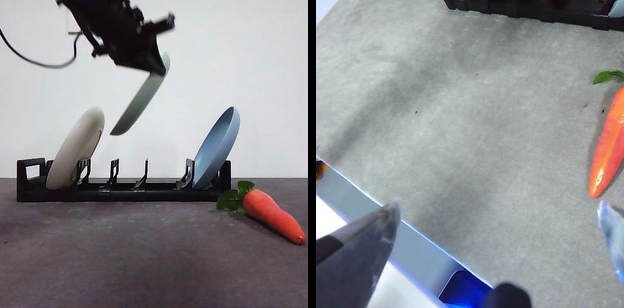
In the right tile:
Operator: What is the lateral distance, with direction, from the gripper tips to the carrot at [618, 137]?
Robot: Right by 5.2 inches
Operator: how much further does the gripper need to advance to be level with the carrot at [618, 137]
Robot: About 7.7 inches
